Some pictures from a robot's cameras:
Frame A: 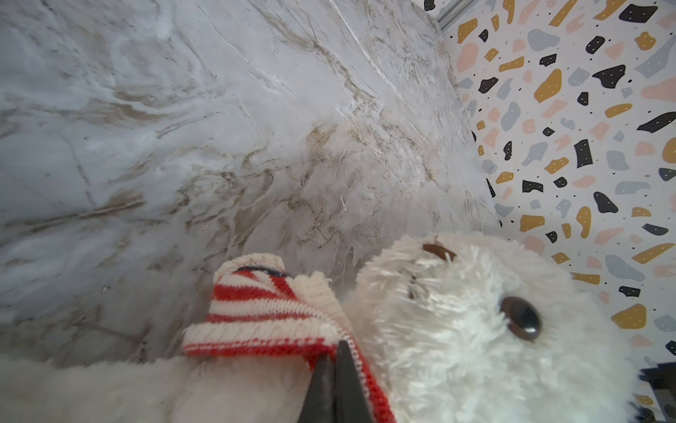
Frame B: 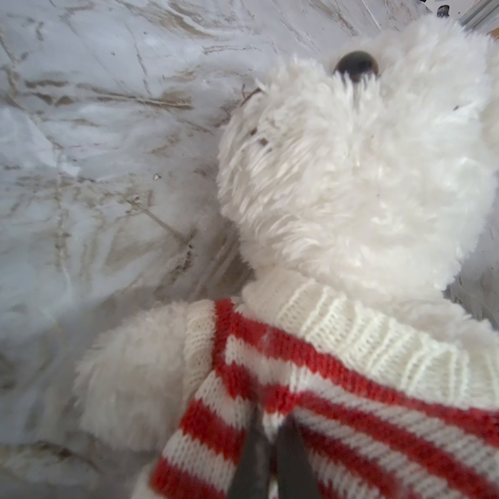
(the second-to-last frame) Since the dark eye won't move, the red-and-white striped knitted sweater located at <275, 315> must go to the right in the image to meet it.
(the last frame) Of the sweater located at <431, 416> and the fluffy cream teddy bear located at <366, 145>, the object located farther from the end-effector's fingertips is the fluffy cream teddy bear.
